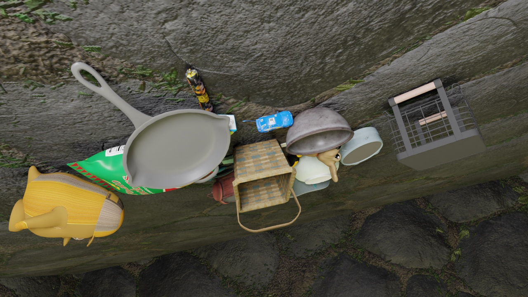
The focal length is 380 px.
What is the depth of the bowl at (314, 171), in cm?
112.8
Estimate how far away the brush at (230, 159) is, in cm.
96.8
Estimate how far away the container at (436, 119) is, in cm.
85.9
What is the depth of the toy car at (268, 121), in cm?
74.5
